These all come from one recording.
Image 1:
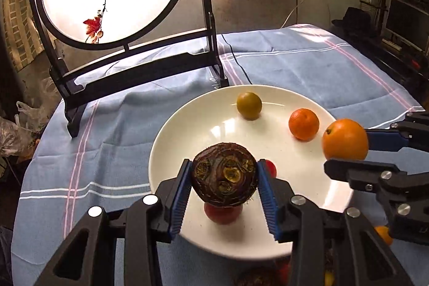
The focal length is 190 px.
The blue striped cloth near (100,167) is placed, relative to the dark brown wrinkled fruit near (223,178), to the left in this shot.
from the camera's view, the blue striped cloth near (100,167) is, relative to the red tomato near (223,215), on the left.
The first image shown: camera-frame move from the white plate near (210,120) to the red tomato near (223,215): 0.021 meters right, 0.090 meters down and 0.128 meters back
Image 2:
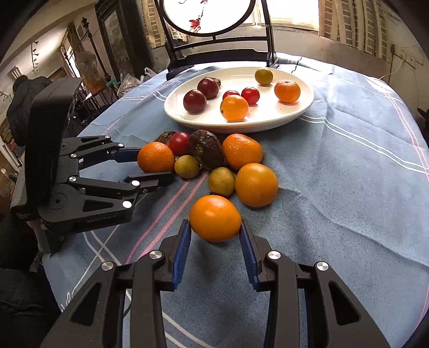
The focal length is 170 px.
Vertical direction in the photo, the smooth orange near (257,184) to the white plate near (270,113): up.
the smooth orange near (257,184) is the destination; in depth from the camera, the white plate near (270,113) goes closer
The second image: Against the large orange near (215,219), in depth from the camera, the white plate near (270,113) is farther.
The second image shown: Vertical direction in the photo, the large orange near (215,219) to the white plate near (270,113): up.
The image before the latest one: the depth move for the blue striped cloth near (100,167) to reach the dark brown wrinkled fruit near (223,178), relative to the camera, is closer
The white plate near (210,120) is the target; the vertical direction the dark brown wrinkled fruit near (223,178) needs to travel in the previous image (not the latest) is up.
